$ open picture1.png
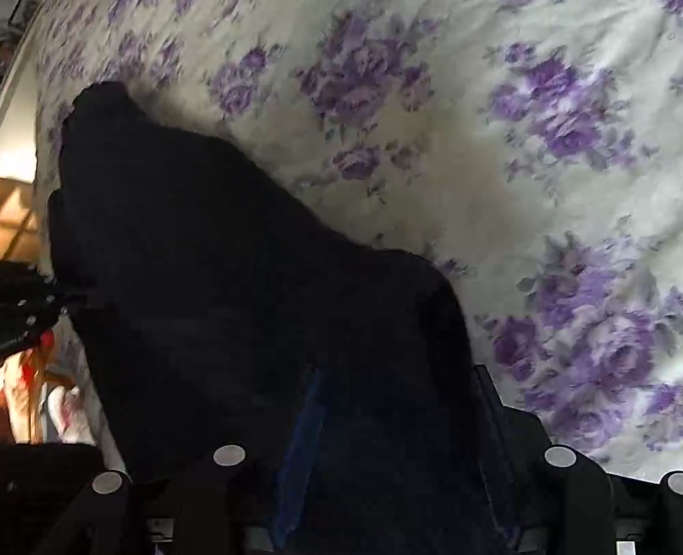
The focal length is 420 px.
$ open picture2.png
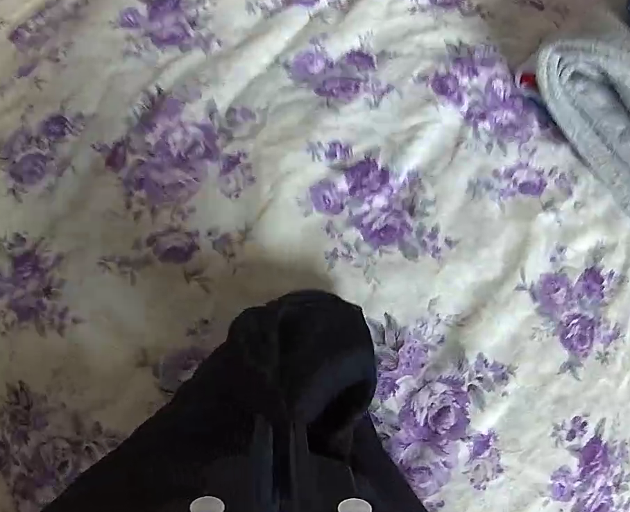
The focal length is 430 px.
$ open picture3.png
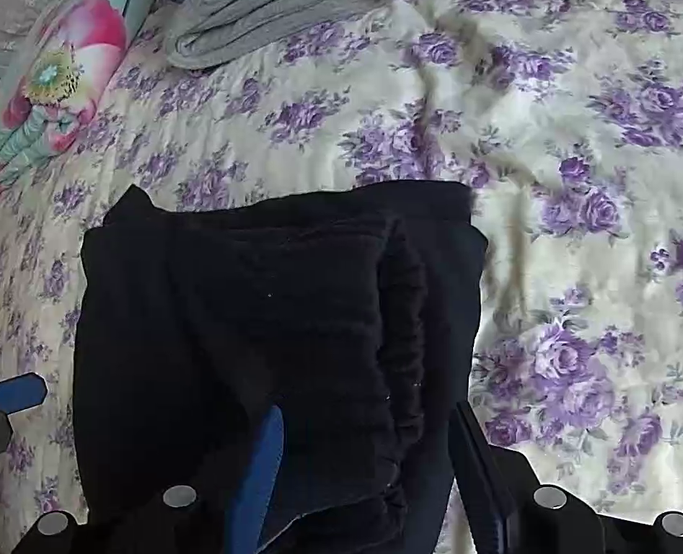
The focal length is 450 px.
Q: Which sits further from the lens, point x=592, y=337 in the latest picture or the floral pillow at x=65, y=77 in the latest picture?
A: The floral pillow at x=65, y=77 in the latest picture
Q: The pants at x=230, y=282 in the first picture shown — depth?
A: 177 mm
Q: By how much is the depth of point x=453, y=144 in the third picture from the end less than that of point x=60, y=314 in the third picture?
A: 231 mm
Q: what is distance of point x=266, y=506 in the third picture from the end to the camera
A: 70 mm
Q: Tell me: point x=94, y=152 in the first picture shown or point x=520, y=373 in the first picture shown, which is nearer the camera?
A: Point x=520, y=373 in the first picture shown
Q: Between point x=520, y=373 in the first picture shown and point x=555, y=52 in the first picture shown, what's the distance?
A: 111 mm
